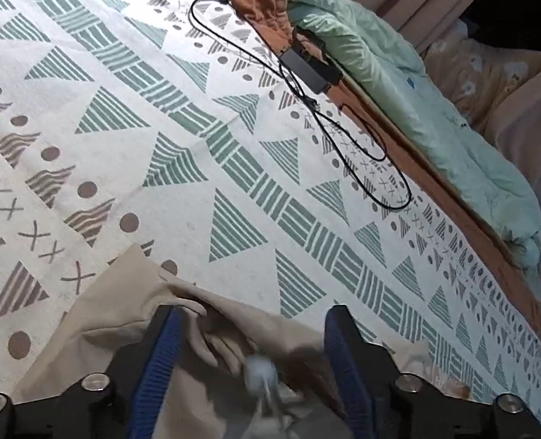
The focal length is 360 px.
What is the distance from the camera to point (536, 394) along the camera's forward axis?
22.81 inches

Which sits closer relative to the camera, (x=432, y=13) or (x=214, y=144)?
(x=214, y=144)

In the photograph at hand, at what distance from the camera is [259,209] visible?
0.350m

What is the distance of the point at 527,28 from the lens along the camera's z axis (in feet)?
3.975

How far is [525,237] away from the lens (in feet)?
2.869

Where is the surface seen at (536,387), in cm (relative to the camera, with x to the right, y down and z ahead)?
(61.6, 38.0, 59.2)

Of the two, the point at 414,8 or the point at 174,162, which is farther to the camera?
the point at 414,8

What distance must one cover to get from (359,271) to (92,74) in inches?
14.00

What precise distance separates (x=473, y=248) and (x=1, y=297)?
30.56 inches

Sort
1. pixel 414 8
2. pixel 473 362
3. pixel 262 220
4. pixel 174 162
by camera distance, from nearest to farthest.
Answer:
pixel 174 162
pixel 262 220
pixel 473 362
pixel 414 8

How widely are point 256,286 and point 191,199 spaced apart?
8.9cm

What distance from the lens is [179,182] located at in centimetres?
29.4

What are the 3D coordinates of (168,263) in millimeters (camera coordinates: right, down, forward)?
(-72, 31, 246)

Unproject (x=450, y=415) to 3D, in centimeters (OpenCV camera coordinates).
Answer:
(4.1, 4.4, 6.5)

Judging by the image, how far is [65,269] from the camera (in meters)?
0.193

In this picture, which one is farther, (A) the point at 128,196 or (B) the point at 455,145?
(B) the point at 455,145

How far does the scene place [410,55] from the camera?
101.0 centimetres

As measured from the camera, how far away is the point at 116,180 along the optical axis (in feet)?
0.832

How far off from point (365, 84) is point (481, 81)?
796 millimetres

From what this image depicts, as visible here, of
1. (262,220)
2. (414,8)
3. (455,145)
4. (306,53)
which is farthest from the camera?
(414,8)

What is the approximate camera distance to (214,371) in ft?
0.645

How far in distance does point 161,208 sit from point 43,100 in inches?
5.65

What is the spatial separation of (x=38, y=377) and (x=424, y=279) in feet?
1.591
